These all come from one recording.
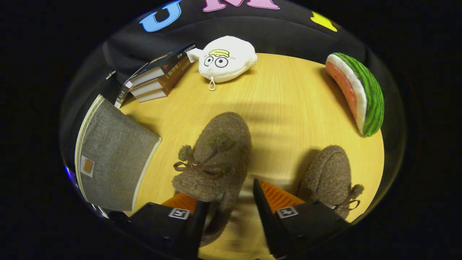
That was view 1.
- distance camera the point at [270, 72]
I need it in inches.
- 12.1 inches
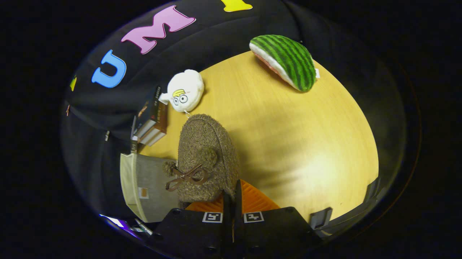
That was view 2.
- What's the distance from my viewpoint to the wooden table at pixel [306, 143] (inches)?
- 9.1 inches
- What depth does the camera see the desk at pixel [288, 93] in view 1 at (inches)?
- 9.7 inches
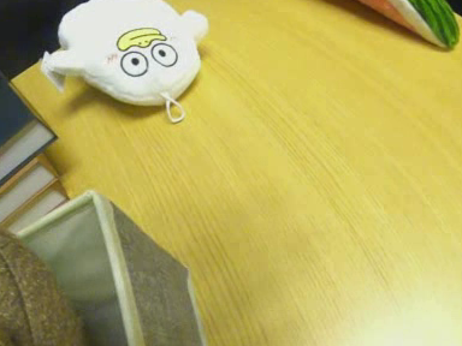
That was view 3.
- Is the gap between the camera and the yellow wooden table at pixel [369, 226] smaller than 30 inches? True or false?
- True
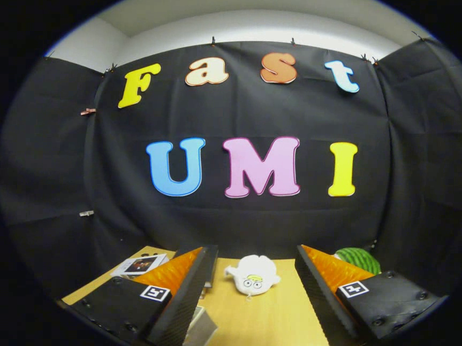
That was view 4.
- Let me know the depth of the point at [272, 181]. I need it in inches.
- 33.5 inches
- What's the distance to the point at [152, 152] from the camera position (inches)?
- 37.3 inches
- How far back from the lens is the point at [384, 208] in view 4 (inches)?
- 29.6 inches
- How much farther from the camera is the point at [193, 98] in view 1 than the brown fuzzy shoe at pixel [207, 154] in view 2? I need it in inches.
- 6.6 inches
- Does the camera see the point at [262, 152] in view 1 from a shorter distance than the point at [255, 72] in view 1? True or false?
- True
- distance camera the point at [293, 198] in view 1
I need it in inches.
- 3.3 inches
